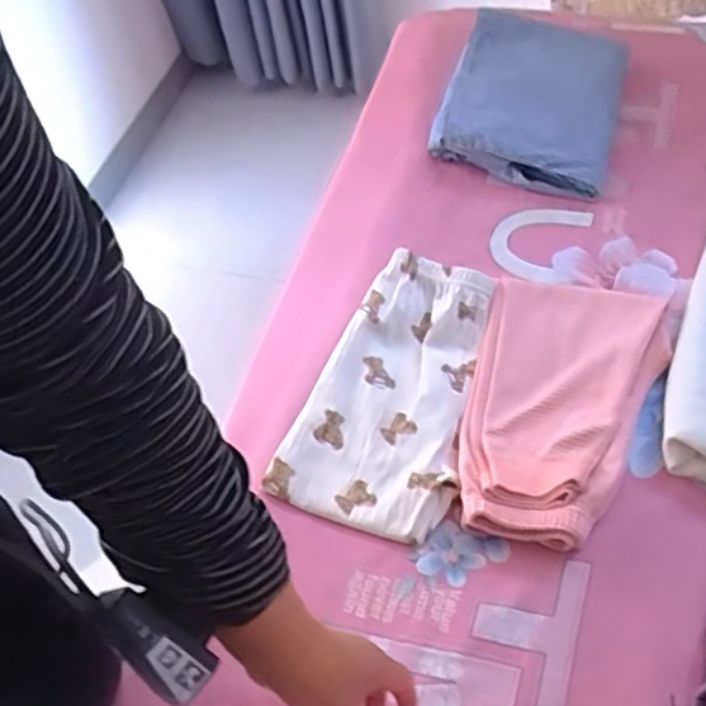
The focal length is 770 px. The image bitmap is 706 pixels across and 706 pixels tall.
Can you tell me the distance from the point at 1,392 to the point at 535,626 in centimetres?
40.7

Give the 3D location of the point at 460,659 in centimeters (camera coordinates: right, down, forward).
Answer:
(8.0, 22.7, 54.3)

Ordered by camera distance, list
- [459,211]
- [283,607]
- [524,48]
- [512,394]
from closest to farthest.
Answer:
[283,607] → [512,394] → [459,211] → [524,48]

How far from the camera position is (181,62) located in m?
1.866

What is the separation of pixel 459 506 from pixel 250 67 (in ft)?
4.329

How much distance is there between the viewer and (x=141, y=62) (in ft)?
5.346

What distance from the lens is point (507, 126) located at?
85.2cm

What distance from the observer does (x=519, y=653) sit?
54.0 cm

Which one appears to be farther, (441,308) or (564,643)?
(441,308)

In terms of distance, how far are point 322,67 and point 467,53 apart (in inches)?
30.67

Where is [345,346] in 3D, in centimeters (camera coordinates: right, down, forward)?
(-0.6, -0.3, 70.9)

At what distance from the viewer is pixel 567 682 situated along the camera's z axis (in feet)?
1.720

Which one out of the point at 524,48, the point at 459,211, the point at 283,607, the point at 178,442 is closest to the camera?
the point at 178,442

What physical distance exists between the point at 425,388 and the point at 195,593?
1.108ft

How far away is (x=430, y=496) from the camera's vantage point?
60.9 cm

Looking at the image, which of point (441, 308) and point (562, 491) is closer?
point (562, 491)

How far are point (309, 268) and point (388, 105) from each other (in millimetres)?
246

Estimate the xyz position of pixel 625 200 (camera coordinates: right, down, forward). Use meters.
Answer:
(0.285, -0.155, 0.807)

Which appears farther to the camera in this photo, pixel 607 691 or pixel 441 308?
pixel 441 308

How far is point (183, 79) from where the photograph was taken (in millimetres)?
1877

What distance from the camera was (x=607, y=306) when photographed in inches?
27.58

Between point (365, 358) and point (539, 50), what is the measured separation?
0.461m

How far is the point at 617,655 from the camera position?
0.531 meters
